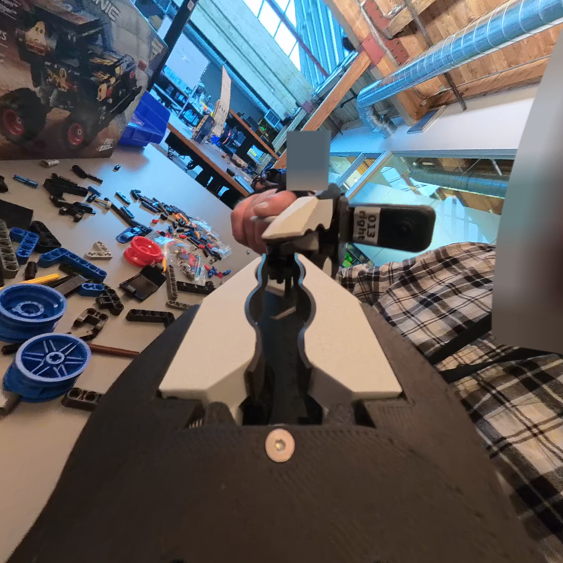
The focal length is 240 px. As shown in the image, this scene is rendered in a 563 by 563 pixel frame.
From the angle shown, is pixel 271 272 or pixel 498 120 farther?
pixel 498 120

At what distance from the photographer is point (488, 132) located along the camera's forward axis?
243.6 cm

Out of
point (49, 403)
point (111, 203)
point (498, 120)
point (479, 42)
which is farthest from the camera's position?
point (498, 120)

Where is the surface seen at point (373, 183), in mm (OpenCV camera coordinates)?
(1554, -1658, 3981)

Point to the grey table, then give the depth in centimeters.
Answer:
(33, 442), 11.4 centimeters

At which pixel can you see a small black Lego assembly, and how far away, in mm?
(278, 268), 148 mm

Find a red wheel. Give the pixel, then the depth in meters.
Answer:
(143, 249), 0.262 meters

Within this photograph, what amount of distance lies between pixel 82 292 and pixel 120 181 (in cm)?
26.3

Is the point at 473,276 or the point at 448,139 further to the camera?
the point at 448,139

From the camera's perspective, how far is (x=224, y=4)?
4.984 m

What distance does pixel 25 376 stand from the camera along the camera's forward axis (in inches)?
4.51

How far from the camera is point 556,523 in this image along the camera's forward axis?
0.521 feet

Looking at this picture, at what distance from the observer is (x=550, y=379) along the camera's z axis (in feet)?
0.685

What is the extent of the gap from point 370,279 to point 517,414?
0.926 ft

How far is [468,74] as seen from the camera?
304.2cm

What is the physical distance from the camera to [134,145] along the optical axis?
1.725 ft

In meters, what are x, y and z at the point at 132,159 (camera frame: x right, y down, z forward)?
(-0.294, -0.241, 0.464)

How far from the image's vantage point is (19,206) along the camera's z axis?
0.660 feet

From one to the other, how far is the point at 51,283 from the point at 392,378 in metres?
0.227

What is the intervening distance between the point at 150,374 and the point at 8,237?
0.198 metres
